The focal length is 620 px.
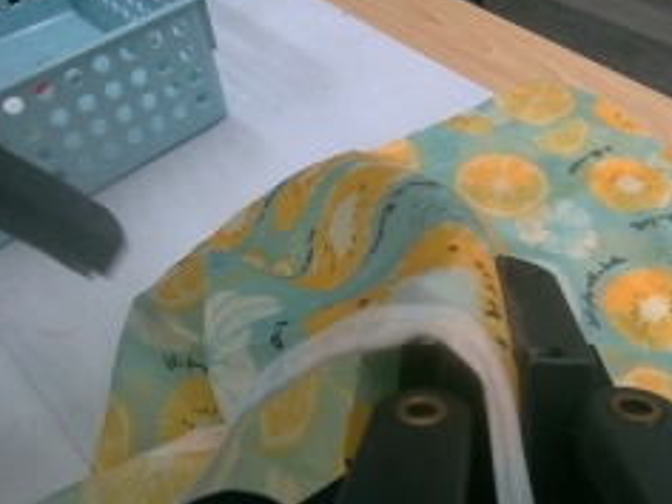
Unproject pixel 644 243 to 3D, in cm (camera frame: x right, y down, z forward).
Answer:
(15.7, -0.5, 29.5)

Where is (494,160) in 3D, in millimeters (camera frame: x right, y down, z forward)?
(90, -52, 343)

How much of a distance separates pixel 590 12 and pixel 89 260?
1.658 meters

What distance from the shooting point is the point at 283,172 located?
0.368 metres

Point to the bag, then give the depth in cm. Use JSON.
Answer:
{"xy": [459, 348], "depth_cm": 7.8}

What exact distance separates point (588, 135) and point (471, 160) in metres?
0.073

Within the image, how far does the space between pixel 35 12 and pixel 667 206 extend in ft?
1.483

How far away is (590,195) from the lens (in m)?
0.319

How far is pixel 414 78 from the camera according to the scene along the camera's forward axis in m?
0.412

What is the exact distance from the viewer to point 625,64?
140.0 centimetres

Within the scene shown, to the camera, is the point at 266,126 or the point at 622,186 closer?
the point at 622,186

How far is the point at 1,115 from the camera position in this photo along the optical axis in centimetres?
31.0

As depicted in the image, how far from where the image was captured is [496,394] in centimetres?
7.4

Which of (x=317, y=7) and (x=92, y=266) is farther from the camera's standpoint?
(x=317, y=7)

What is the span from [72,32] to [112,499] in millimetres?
374

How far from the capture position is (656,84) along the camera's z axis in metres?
1.345

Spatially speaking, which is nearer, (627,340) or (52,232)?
(52,232)

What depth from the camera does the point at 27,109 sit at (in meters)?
0.317
